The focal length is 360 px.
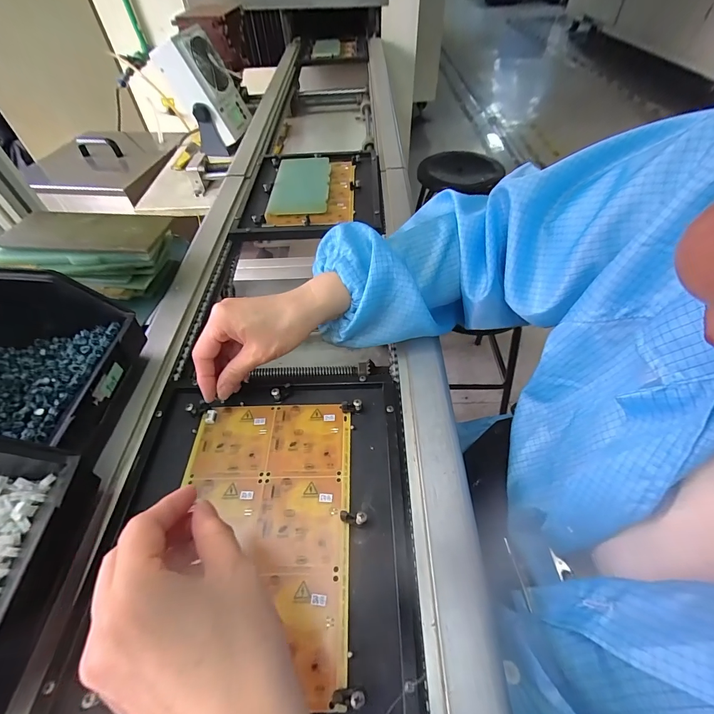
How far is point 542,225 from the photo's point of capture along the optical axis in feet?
0.978

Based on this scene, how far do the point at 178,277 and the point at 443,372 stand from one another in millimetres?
366

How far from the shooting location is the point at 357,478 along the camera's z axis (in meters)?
0.304

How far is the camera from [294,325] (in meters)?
0.311

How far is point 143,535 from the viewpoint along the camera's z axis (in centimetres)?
17.8

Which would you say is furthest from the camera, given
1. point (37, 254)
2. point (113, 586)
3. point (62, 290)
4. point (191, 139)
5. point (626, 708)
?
point (191, 139)

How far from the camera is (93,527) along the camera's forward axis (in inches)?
11.17

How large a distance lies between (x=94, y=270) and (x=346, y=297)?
1.052 feet

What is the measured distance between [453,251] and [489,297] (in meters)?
0.057

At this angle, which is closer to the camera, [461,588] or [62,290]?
[461,588]

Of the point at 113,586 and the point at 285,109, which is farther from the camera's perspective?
the point at 285,109

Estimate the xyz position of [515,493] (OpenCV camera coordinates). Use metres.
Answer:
(0.136, 0.116, 0.306)

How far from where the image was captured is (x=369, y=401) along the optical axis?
0.348 meters

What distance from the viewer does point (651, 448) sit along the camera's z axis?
0.662 feet

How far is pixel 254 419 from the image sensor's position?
0.342 meters

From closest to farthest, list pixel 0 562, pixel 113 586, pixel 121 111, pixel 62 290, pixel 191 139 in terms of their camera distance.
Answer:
1. pixel 113 586
2. pixel 0 562
3. pixel 62 290
4. pixel 191 139
5. pixel 121 111

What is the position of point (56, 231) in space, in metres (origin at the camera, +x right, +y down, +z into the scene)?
(-0.362, -0.152, 0.428)

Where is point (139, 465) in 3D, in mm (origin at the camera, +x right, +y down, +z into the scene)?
(-193, 96, 319)

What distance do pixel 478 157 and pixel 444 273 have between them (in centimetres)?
132.0

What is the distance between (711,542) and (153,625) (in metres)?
0.267

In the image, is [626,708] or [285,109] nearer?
[626,708]

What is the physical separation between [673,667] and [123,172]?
1.520 metres

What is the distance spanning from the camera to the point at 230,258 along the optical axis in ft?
1.775
